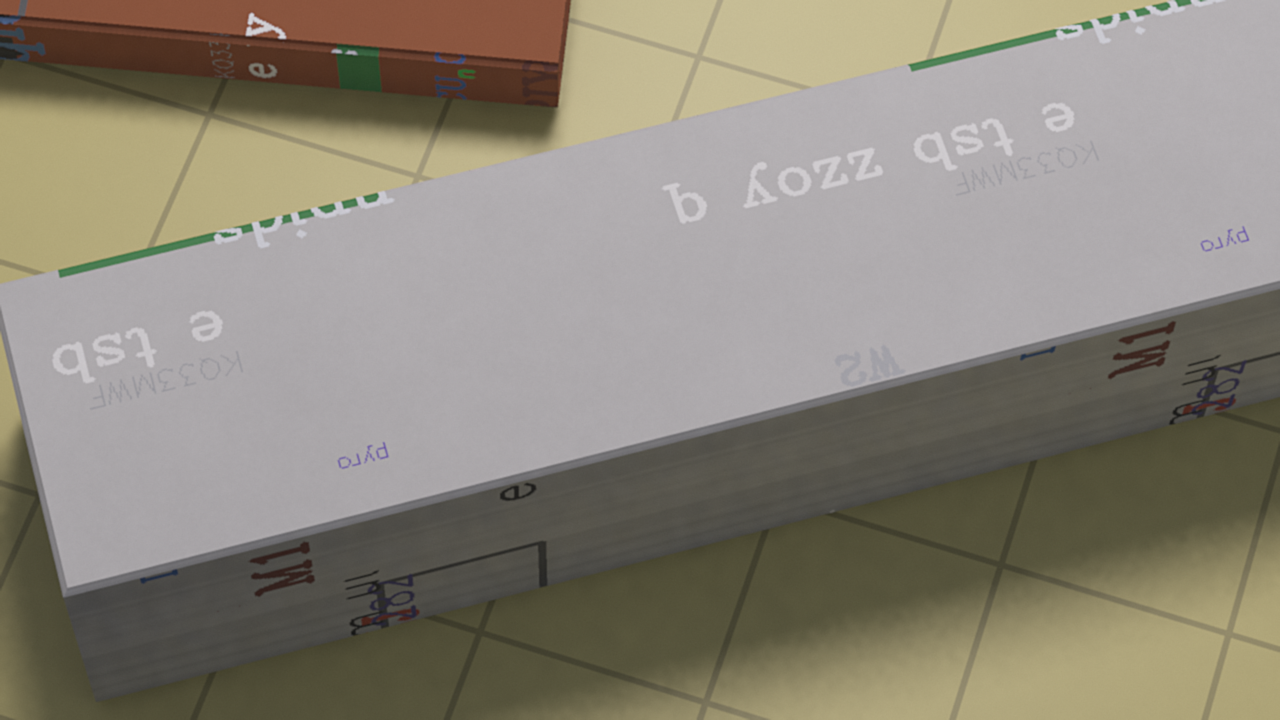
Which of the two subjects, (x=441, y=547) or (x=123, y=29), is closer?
(x=441, y=547)

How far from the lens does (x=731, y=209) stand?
19.87 inches

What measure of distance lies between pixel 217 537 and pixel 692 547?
73mm

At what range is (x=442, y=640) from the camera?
51.6 centimetres

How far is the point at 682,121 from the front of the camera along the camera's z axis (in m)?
0.511

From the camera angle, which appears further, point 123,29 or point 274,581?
point 123,29

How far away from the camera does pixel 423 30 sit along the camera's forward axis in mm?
546

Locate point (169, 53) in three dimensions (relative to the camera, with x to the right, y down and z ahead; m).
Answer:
(-0.068, -0.045, 0.550)

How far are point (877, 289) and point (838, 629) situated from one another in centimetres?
5.0

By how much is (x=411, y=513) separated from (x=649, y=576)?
4.7 cm

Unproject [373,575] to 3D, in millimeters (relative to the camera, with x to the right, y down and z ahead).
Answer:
(-35, 29, 500)

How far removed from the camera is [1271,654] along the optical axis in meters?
0.516

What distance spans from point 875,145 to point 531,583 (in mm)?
76

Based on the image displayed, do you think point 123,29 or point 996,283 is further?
point 123,29

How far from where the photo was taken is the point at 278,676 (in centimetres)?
51.3

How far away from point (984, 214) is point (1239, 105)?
3.9 centimetres

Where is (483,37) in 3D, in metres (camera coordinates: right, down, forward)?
(-0.023, -0.047, 0.546)

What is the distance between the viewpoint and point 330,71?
0.550 meters

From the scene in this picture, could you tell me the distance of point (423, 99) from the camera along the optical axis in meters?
0.555

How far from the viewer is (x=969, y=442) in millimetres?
517
